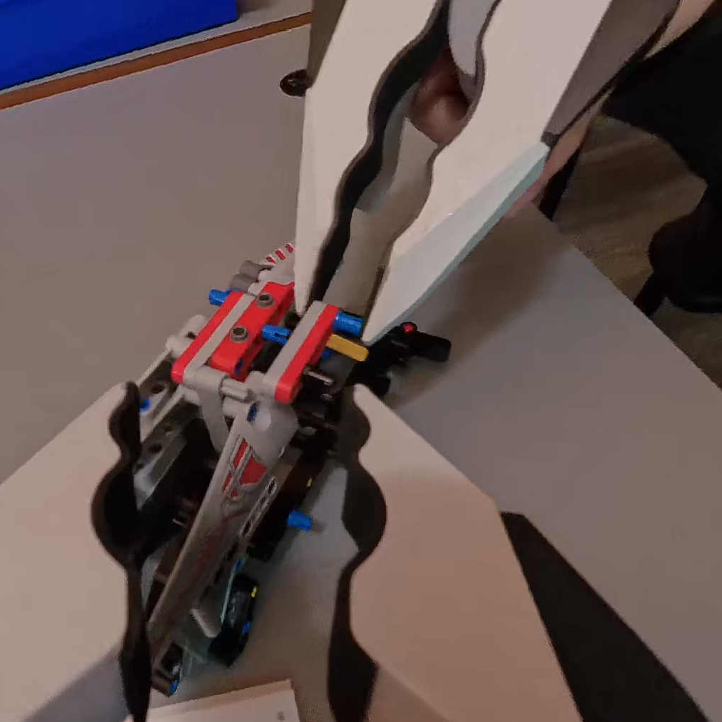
- Find the distance between the spot at (331,193) and the camera. Answer in a sentence.
- In camera coordinates, the spot at (331,193) has a depth of 174 mm.
- the spot at (4,419) further than 100 mm from cam
Yes or no?
- Yes
- How far off is the spot at (85,262) from the spot at (4,419)? Answer in a sentence.
- The spot at (4,419) and the spot at (85,262) are 110 mm apart.
- State how much farther from the camera the spot at (85,262) is than the spot at (513,18). Answer in a sentence.
- In this image, the spot at (85,262) is behind the spot at (513,18) by roughly 145 mm.
